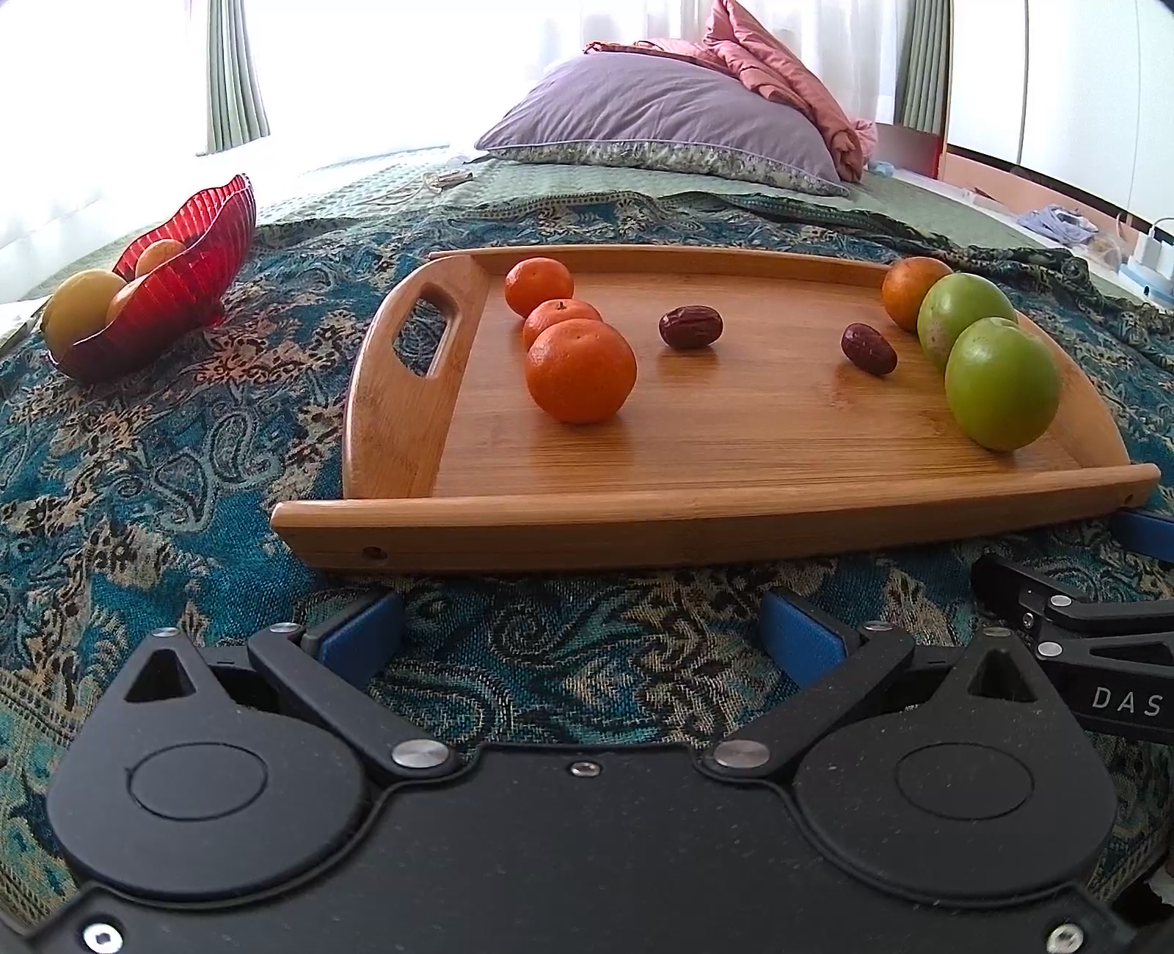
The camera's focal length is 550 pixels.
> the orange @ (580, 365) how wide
~4.0 cm
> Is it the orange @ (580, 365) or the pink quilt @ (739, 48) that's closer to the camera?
The orange
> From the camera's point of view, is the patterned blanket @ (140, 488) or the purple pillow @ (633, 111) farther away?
The purple pillow
